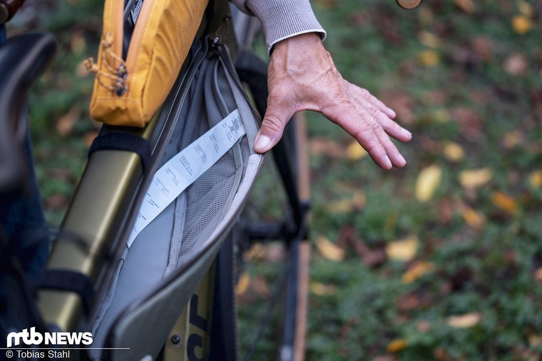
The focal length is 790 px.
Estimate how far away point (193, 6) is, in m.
0.759
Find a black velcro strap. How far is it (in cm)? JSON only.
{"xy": [123, 145], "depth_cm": 71.3}
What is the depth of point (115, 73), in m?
0.697
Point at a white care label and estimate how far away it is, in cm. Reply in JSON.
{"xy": [186, 169], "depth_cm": 76.2}
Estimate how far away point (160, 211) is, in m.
0.748
